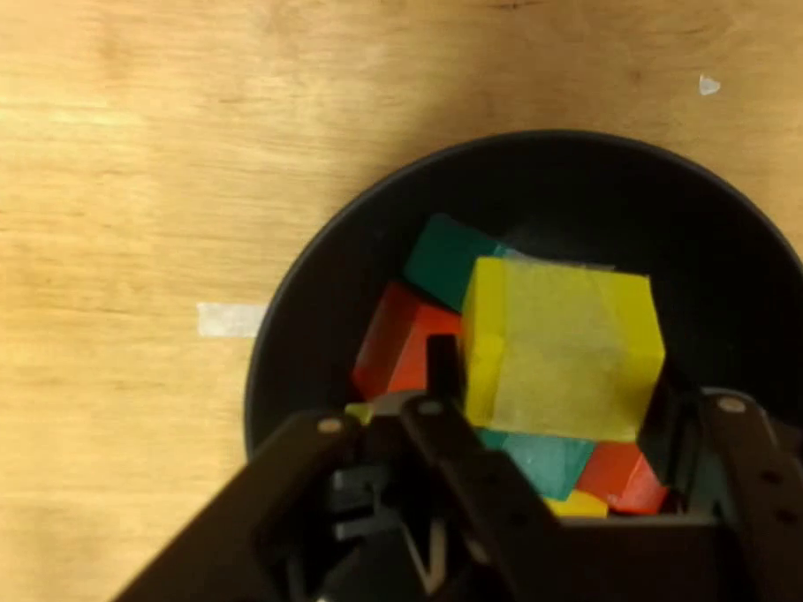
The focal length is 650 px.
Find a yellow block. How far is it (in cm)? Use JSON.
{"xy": [561, 336], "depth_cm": 13.7}
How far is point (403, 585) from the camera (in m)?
0.226
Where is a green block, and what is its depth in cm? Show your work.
Pixel: (451, 244)
Opposite edges: (438, 299), (475, 230)
Apparent size = sqrt((475 - 438)^2 + (299 - 230)^2) = 78 px
Real size ≈ 2.4 cm
Depth = focal length * real size / apparent size = 650 * 2.4 / 78 = 20.0 cm
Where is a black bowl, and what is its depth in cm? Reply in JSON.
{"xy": [585, 197], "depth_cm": 22.1}
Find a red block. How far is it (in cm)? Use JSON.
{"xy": [389, 372], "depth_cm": 20.5}
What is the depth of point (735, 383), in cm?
22.6
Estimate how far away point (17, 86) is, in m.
0.219
